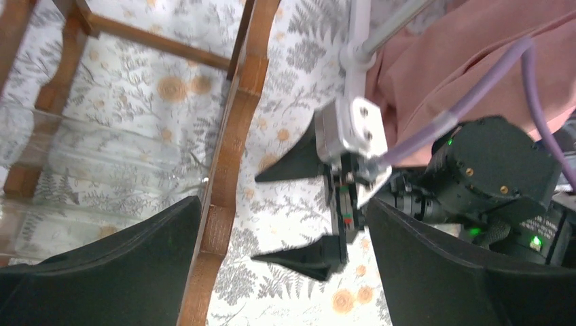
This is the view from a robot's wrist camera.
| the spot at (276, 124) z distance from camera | 45.9 cm |
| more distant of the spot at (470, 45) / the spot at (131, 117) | The spot at (131, 117) |
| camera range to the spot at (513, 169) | 18.2 cm |
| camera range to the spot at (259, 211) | 43.4 cm |
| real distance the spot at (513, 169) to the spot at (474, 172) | 2.4 cm |
